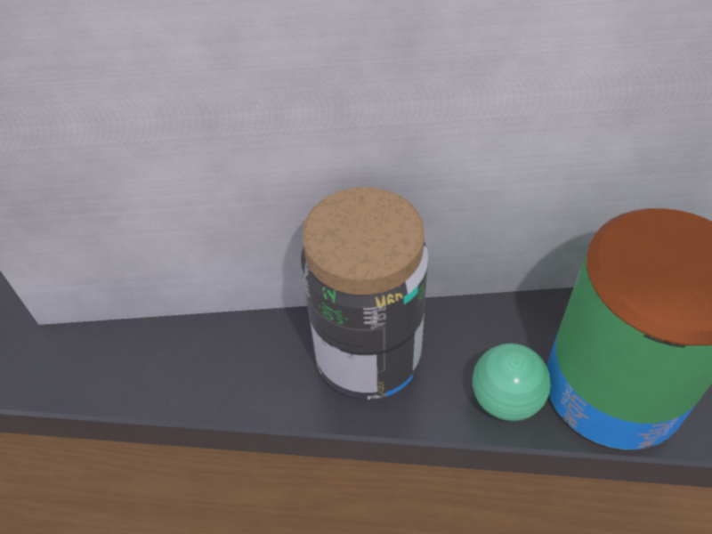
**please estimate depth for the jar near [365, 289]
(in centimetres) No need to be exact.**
Approximately 30 centimeters

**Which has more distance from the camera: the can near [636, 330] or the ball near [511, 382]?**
The ball

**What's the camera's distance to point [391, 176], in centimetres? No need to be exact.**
Approximately 34 centimeters

